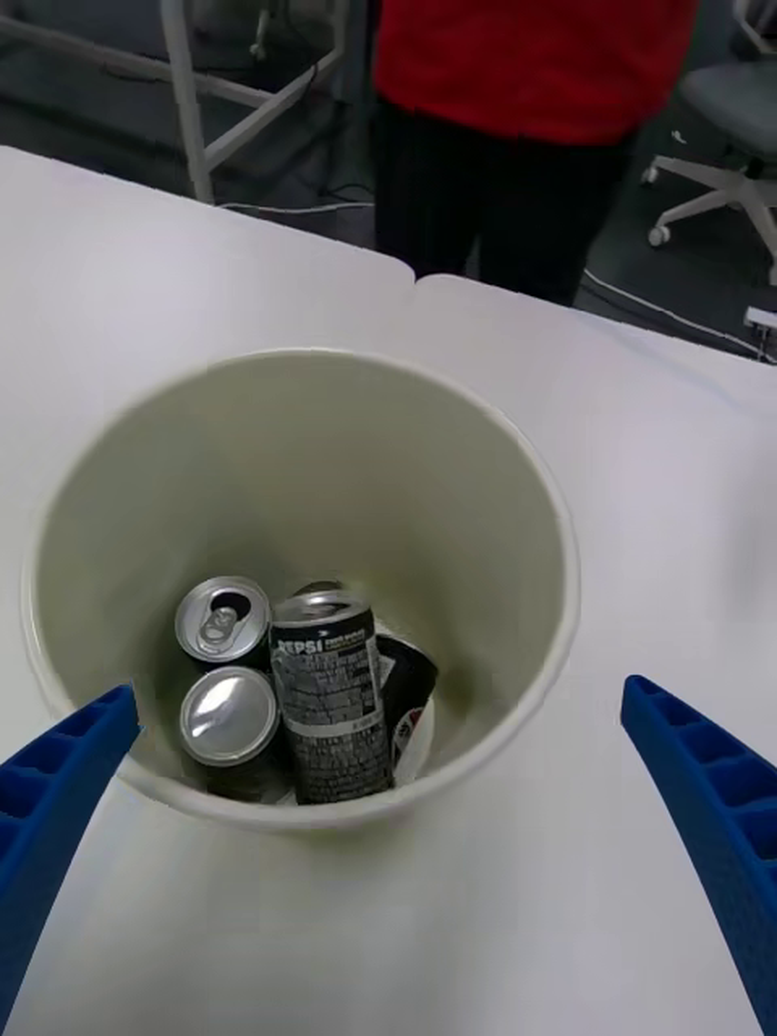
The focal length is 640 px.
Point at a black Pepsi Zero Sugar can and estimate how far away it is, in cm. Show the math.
Position in the image: (324, 659)
Endpoints: (280, 702), (379, 689)
Apparent span = √((379 − 280)² + (702 − 689)²) = 100 px
Physical span ≈ 4.6 cm
Depth = focal length × physical span / apparent span = 640 × 4.6 / 100 = 29.4 cm
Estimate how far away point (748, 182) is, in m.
2.104
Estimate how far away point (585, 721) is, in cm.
43.8
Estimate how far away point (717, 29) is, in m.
2.246
